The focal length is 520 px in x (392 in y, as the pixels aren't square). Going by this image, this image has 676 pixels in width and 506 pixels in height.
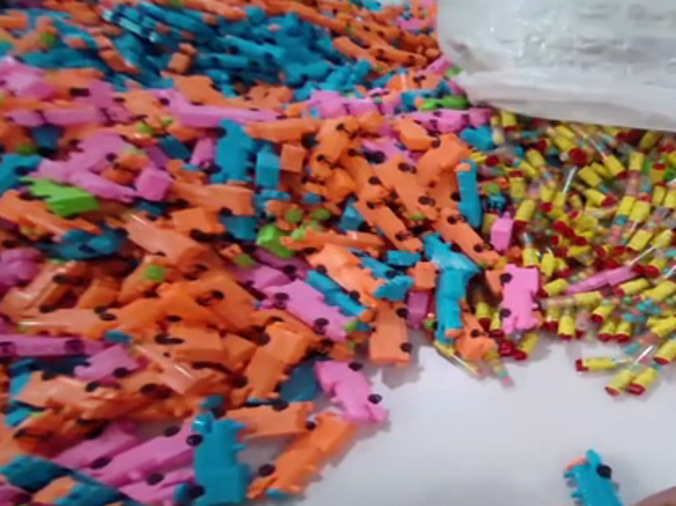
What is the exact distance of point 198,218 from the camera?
0.536 m

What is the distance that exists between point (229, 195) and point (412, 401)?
272 mm

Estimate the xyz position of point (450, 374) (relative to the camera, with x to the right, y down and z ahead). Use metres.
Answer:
(0.081, 0.129, 0.417)

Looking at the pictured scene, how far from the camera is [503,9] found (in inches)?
22.33

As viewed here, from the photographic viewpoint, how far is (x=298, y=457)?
0.380 meters

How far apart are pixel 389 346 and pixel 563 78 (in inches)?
13.43

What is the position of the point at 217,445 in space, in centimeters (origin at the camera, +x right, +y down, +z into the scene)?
(-7.6, 16.9, 39.2)

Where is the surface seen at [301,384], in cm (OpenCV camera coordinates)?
(-2.9, 13.7, 44.6)

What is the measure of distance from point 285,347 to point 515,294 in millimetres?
179

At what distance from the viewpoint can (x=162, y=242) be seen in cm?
52.2

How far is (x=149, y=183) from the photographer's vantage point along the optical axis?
21.15 inches

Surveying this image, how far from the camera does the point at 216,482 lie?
1.244ft

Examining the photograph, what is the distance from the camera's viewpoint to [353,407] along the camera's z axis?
1.326 feet

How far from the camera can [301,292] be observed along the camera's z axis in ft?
1.531

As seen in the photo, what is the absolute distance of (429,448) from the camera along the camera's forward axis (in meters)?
0.369
